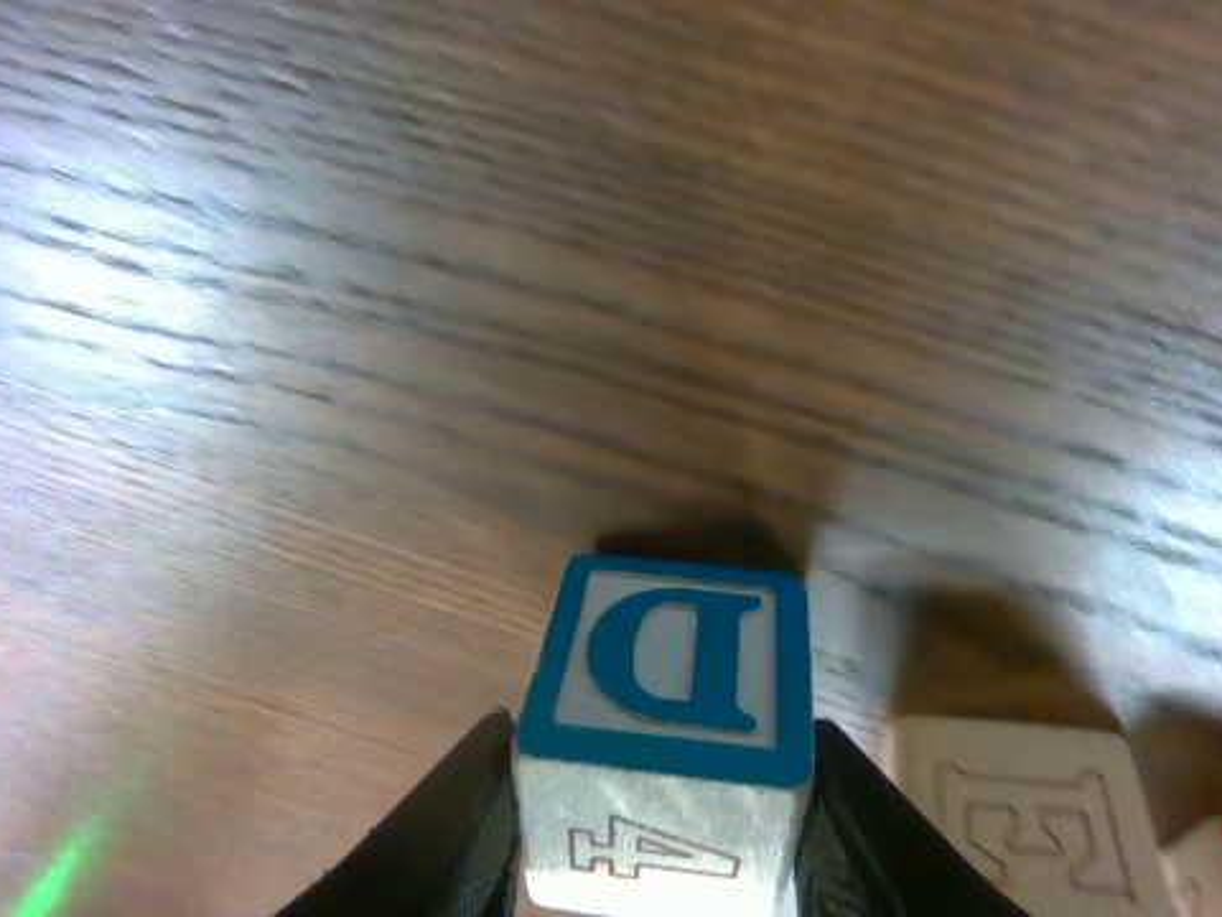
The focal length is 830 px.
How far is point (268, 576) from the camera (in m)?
0.121
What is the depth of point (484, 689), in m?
0.128
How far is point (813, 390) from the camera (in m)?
0.084
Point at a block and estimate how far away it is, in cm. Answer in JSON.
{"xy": [665, 747], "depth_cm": 8.0}
